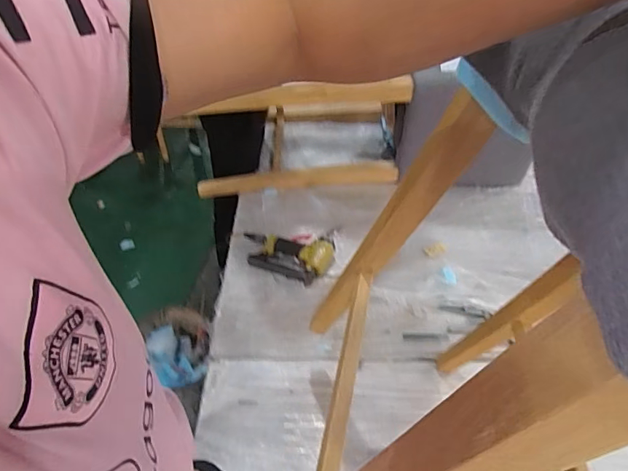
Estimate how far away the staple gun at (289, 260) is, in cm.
110.8
